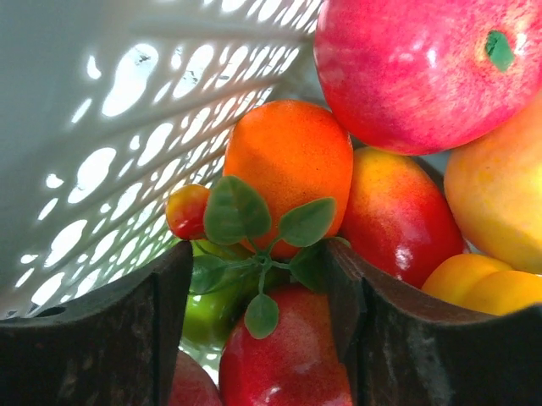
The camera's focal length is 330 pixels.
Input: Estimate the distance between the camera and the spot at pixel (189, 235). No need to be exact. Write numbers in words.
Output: Five inches
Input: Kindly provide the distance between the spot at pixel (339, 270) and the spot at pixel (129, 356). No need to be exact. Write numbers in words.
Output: Three inches
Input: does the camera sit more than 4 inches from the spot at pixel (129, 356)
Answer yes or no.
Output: No
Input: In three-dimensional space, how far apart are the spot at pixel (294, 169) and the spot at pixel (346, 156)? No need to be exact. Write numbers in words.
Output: One inch
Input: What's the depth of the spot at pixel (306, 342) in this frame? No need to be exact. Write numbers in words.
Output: Five inches
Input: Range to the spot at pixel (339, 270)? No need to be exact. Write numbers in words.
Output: Four inches
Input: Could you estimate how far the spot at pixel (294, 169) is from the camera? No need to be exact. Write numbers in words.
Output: Five inches
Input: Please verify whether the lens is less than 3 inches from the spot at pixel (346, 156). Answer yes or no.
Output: No
